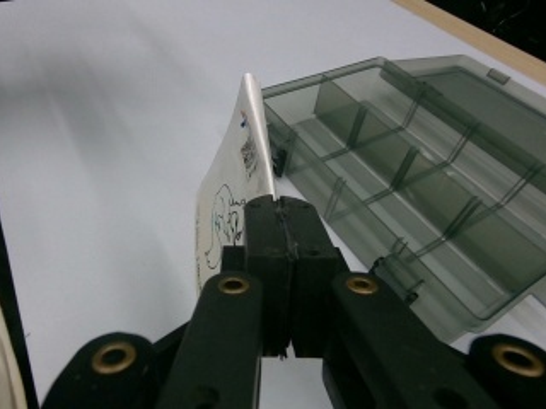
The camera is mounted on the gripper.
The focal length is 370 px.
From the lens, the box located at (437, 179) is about 23.9 cm away.
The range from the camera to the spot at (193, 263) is 21.4 cm.
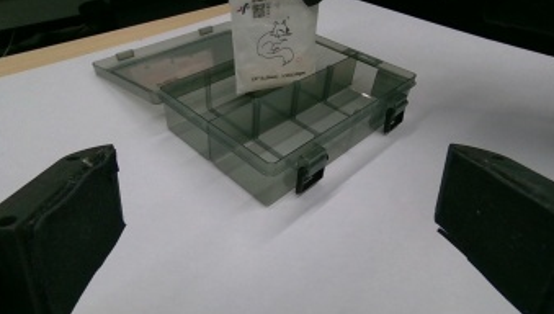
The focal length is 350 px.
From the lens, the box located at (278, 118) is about 31.9 cm away.
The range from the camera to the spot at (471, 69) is 46.0 cm.
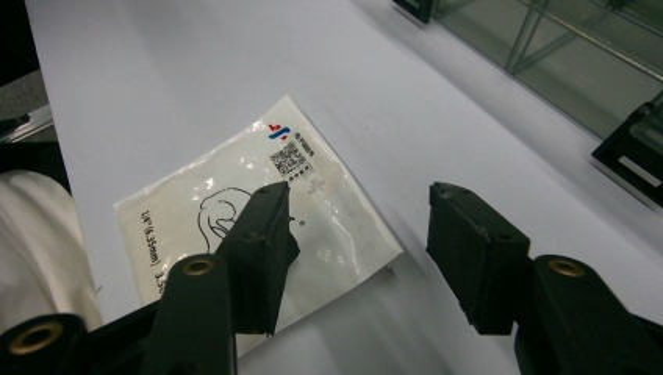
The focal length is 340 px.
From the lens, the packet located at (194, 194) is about 13.4 cm away.
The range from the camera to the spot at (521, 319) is 6.6 cm.
